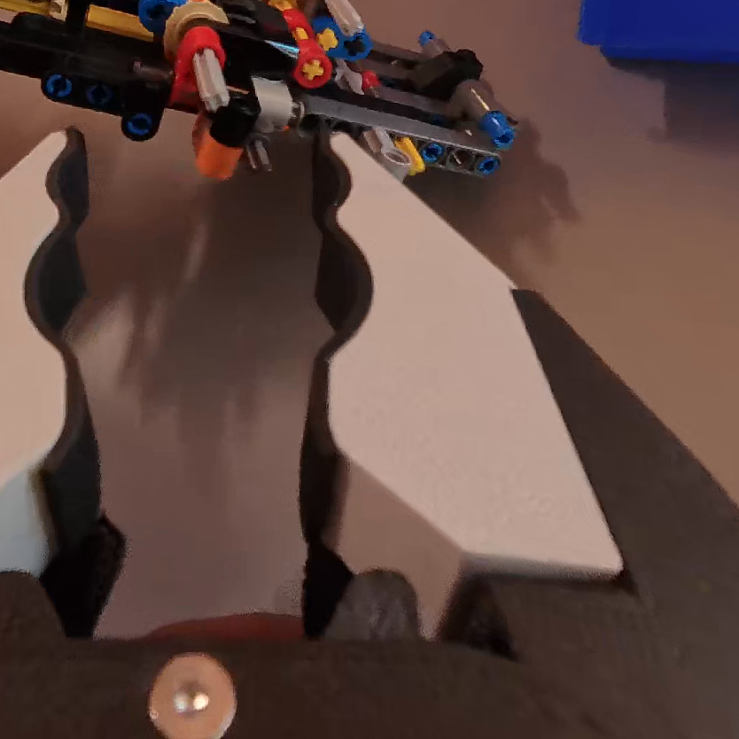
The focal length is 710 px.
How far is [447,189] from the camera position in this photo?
0.20 m

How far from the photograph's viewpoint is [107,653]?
5.5 centimetres

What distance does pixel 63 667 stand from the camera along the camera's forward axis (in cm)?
5.3

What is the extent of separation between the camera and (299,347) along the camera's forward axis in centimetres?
19.0

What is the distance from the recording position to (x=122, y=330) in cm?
19.4

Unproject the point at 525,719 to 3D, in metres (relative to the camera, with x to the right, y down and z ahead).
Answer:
(0.009, 0.022, 0.059)

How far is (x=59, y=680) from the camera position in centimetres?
5.3

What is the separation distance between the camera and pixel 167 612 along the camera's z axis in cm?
17.3

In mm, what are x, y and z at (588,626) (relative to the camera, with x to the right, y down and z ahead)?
(16, 19, 69)

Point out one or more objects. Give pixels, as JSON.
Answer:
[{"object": "brown desk", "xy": [639, 367]}]

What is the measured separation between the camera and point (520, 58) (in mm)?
213
